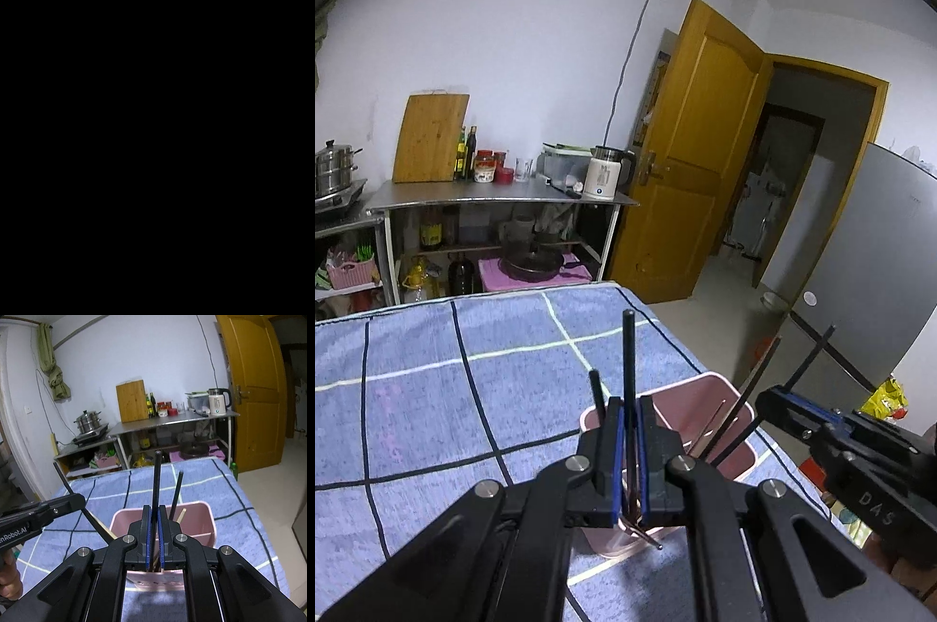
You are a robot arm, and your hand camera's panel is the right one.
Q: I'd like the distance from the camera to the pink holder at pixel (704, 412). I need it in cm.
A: 27.6 cm
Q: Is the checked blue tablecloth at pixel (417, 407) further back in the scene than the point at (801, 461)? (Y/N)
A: N
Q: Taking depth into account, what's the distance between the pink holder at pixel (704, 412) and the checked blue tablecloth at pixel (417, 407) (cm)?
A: 33.5 cm
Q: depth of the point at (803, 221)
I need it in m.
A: 2.395 m
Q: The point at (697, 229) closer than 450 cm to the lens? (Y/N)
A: Y
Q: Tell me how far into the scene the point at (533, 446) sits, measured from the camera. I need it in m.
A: 0.291 m
